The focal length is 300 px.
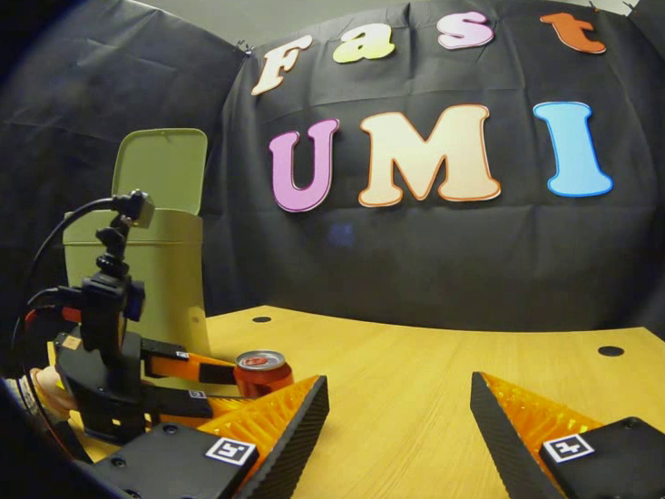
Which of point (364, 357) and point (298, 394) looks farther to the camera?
point (364, 357)

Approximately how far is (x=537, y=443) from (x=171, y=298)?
0.397 m

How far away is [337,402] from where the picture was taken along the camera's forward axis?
35.2 centimetres

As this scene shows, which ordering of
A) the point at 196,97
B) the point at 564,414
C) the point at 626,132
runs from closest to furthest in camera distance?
the point at 564,414 → the point at 626,132 → the point at 196,97

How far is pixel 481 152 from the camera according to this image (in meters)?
0.594

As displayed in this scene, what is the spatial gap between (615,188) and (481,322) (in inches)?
20.26

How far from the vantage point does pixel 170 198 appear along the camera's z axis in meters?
0.505

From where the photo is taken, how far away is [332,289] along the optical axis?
864 millimetres

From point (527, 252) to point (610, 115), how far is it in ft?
1.625

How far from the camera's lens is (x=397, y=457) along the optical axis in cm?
21.5

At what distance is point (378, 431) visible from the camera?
27.2cm

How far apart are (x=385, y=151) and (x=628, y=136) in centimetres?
68.0

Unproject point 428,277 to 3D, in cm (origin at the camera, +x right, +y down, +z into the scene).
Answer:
(24.0, 8.0, 68.7)

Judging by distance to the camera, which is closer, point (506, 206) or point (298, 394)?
point (298, 394)

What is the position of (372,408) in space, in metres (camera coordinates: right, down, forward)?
(0.040, 0.242, 0.328)

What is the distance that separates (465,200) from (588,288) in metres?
0.394

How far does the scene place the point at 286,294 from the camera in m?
0.980

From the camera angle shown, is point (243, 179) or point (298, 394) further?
point (243, 179)

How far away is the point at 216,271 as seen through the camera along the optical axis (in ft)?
4.006

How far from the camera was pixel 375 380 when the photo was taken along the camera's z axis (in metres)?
0.416

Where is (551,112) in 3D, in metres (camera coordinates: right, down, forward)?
(0.515, -0.401, 0.479)

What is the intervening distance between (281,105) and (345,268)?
2.489ft

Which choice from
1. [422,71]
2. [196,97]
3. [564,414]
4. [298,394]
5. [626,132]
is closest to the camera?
[564,414]
